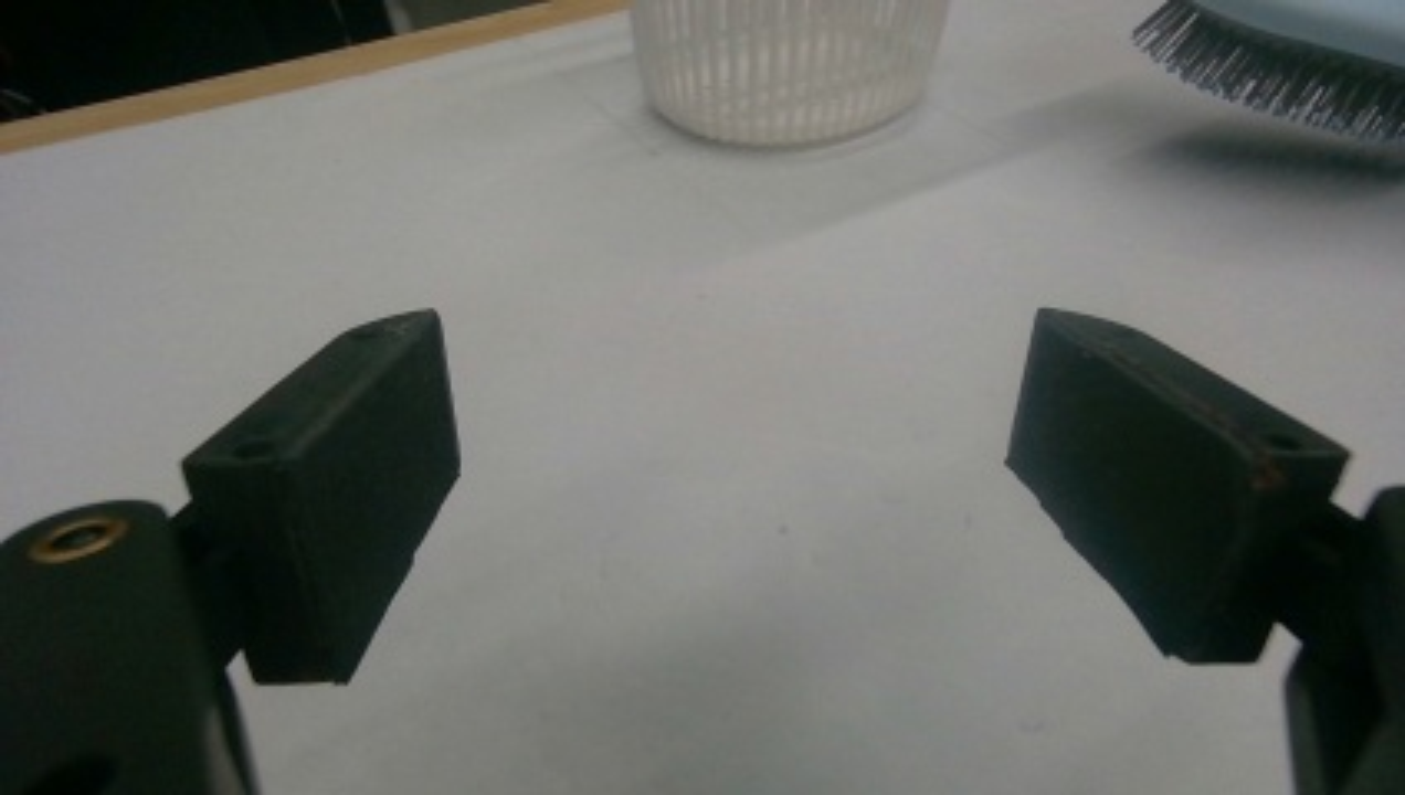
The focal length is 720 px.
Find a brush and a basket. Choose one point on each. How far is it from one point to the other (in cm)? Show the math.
Brush: pixel (1300, 57), depth ~ 25.0 cm
Basket: pixel (773, 74), depth ~ 26.0 cm
Gap across the image ~ 18.3 cm
Depth gap = 26.0 - 25.0 = 1.0 cm
Total distance = sqrt(gap across the image**2 + depth gap**2) = sqrt(18.3**2 + 1.0**2) = 18.3 cm
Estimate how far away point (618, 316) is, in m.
0.22
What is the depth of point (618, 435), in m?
0.19
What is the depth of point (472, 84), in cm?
33.8
